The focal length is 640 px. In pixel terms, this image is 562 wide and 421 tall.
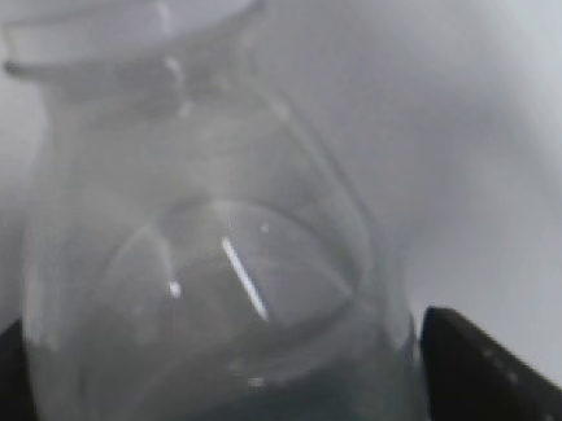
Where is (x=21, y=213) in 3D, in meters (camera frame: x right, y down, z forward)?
(-0.048, 0.001, 0.115)

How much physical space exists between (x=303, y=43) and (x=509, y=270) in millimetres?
71

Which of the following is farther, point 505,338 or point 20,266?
point 505,338

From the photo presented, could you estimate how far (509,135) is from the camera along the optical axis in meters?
0.132

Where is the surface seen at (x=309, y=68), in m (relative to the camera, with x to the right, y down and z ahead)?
(0.005, -0.026, 0.117)

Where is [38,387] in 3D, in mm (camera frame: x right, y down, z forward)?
(-39, 29, 102)

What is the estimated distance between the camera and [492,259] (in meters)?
0.145

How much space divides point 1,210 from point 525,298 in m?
0.115

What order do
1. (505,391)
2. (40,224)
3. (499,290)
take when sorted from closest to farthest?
(505,391) → (40,224) → (499,290)

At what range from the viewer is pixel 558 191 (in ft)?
0.461

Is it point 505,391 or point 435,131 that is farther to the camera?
point 435,131

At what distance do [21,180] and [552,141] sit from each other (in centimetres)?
10.4

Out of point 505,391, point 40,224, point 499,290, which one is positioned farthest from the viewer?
point 499,290

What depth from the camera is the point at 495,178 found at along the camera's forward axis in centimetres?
13.5

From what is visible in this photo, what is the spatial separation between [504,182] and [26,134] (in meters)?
0.095

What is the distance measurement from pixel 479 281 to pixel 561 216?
0.022 metres

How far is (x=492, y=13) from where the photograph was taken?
119mm

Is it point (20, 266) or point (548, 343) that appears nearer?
point (20, 266)

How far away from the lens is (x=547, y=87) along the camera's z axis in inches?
5.07

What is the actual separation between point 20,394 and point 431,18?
3.67 inches

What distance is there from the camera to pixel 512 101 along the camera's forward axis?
5.05 inches

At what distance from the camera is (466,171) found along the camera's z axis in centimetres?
13.3

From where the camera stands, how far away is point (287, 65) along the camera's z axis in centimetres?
11.6
